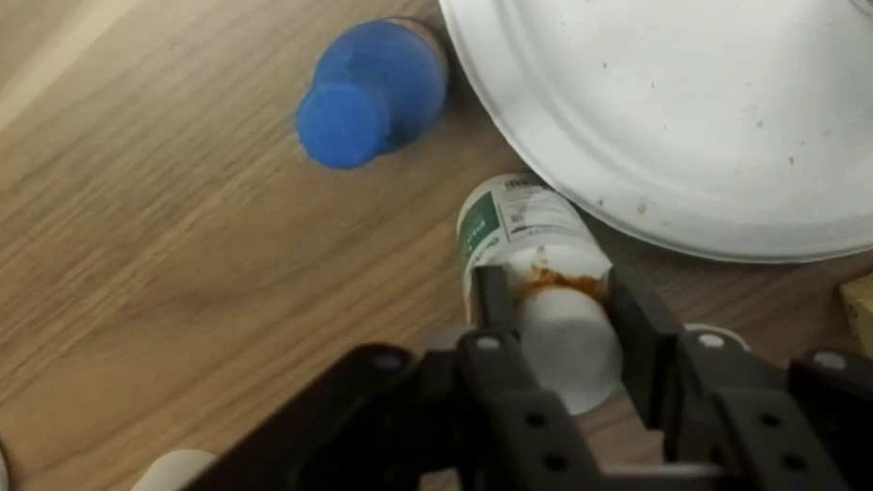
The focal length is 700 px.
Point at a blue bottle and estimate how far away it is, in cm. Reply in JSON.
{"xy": [377, 93], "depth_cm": 12.9}
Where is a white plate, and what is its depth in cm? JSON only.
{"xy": [774, 129], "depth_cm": 22.9}
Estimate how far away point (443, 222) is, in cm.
24.7
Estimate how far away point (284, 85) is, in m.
0.23
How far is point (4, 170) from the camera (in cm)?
25.0
